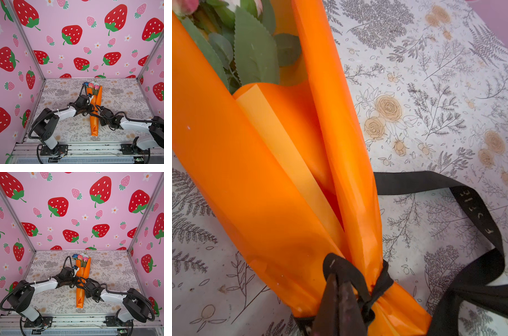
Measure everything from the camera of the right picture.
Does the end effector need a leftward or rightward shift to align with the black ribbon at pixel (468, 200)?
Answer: Right
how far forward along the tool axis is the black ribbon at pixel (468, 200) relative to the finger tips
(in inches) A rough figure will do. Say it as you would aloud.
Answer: Five inches
